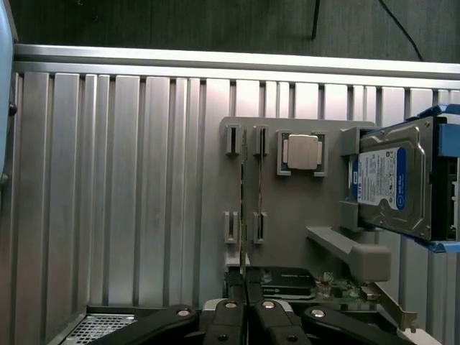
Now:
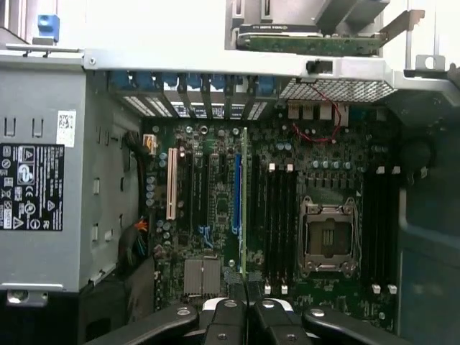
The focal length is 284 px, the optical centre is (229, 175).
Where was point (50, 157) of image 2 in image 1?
out of view
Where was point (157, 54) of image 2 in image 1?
out of view
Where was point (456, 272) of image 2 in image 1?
out of view
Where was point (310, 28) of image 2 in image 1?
[301, 291]
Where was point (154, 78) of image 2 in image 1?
out of view
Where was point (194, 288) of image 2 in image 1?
out of view
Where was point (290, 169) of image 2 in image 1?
out of view
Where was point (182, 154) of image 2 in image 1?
out of view
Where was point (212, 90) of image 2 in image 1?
out of view
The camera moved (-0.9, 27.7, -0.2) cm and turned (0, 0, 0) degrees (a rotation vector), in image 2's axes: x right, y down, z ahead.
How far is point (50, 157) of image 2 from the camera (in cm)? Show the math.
In image 1: out of view, so can't triangulate
Depth ≈ 20.6 cm
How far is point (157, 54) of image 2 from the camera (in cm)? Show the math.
In image 1: out of view, so can't triangulate
Depth ≈ 20.4 cm
